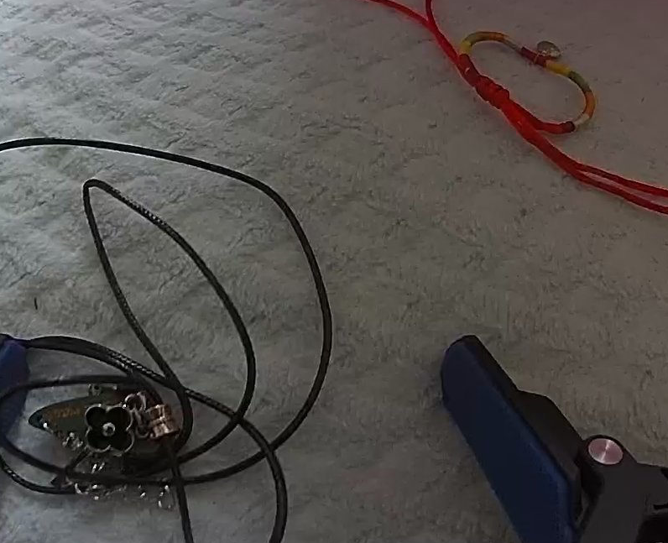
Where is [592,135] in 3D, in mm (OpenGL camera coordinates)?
(88, 41, -153)

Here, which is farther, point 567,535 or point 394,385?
point 394,385

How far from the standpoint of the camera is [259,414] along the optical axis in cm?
10.4

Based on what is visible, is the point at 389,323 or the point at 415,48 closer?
the point at 389,323

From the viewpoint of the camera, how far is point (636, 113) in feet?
0.531

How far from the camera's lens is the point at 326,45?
0.525ft

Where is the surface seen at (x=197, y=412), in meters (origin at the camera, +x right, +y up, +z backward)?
(-0.027, -0.030, -0.102)

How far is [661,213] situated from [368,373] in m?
0.109

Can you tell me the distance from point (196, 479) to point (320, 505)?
0.99 inches

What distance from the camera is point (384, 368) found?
11.2 cm

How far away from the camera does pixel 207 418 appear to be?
102 millimetres

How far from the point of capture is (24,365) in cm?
9.7

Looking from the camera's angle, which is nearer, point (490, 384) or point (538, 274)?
point (490, 384)

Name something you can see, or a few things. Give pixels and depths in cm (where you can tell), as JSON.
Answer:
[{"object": "red string bracelet", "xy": [529, 80]}, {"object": "dark flower pendant", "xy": [109, 421], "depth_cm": 9.6}]

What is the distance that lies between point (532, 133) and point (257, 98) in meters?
0.085

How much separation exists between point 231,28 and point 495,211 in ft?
0.351

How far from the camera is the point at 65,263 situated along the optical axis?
0.114 meters

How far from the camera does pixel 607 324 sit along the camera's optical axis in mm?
121
